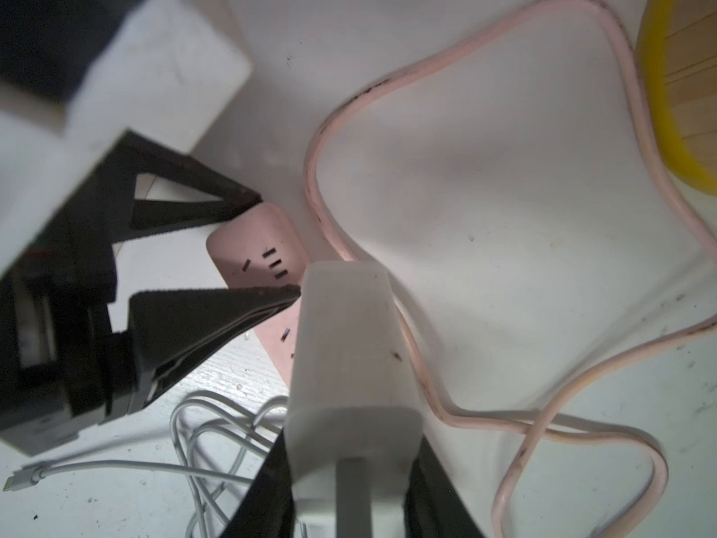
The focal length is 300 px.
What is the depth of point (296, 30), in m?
0.170
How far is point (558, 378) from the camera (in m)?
0.209
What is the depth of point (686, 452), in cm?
22.2
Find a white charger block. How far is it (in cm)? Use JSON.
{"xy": [353, 415], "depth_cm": 6.7}
